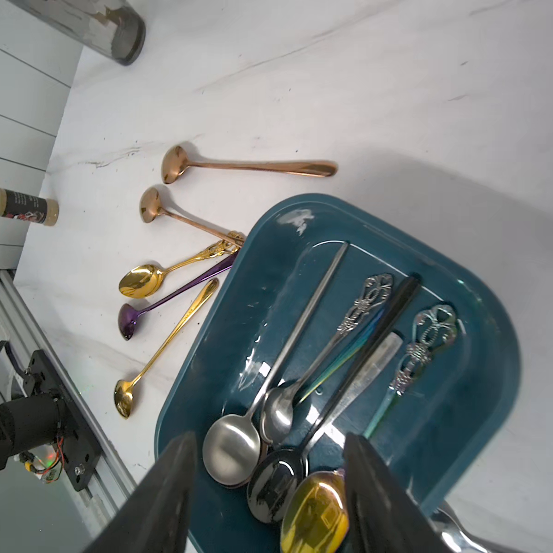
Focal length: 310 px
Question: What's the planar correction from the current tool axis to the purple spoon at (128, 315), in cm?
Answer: 16.2 cm left, then 10.7 cm down

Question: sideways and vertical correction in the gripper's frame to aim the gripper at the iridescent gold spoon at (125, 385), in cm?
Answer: 16.6 cm left, then 17.4 cm down

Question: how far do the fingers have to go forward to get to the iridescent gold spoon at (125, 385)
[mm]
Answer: Approx. 202 mm

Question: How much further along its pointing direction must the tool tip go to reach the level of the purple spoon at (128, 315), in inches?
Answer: Approx. 9.2 in

